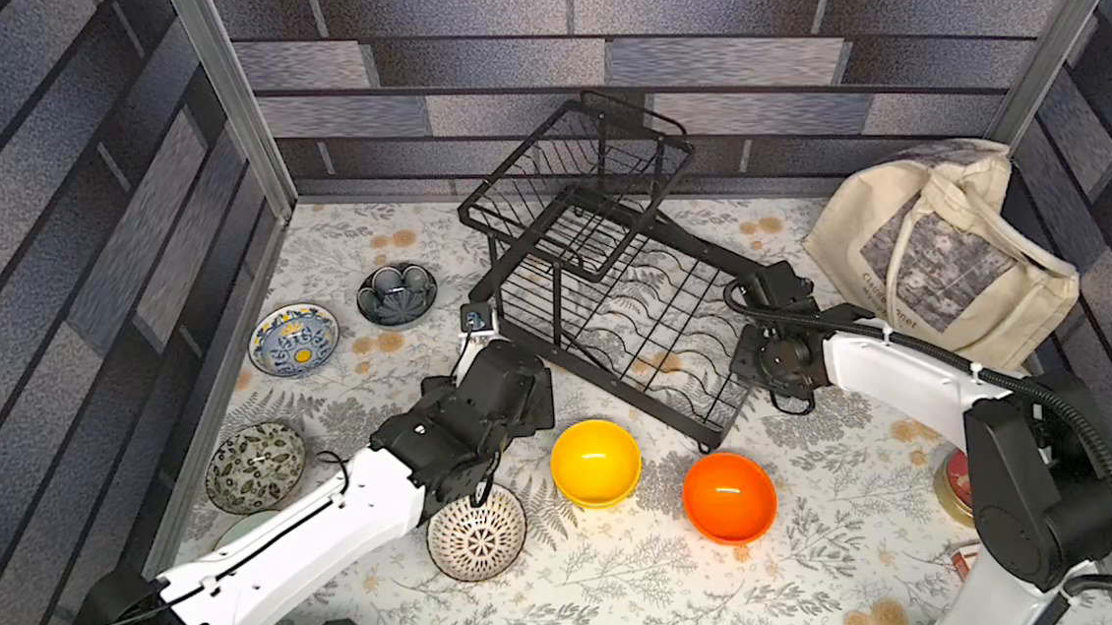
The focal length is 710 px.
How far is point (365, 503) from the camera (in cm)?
52.5
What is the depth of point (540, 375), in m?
0.65
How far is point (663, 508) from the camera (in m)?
0.90
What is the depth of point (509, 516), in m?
0.86
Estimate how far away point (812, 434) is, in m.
0.96
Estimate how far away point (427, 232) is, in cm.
119.4
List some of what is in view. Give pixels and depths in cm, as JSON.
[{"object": "yellow plastic bowl", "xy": [594, 464], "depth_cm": 90.4}, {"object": "black speckled ceramic bowl", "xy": [268, 461], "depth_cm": 92.0}, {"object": "dark grey-blue ceramic bowl", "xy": [393, 293], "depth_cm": 107.8}, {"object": "blue yellow patterned bowl", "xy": [295, 339], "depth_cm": 104.1}]
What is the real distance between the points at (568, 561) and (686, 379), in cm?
29.7
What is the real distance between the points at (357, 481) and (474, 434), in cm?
11.7
